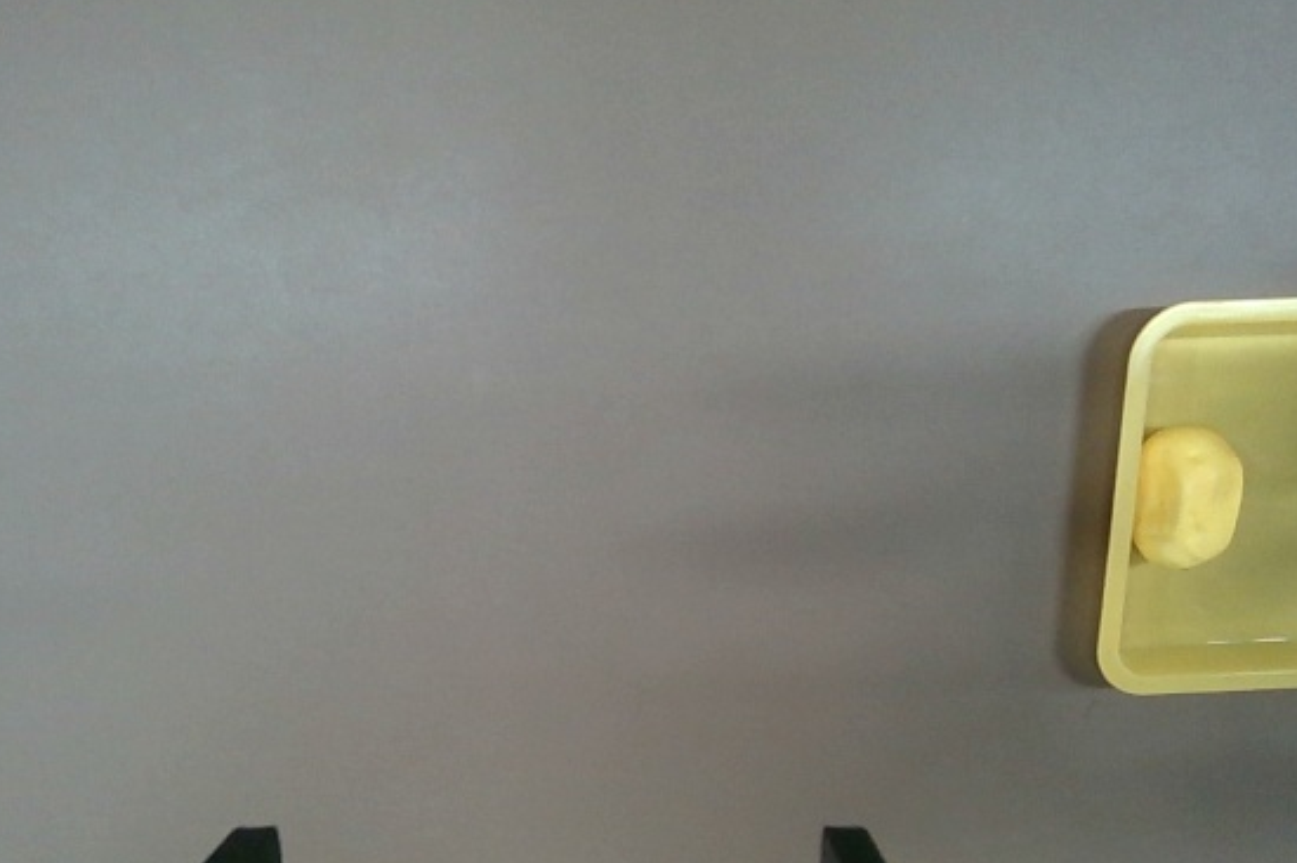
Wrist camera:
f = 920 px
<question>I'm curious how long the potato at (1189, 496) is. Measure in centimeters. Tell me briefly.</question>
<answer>Maybe 9.2 cm.</answer>
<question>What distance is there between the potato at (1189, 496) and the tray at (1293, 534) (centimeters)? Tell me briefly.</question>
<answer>About 11.3 cm, straight-line.</answer>
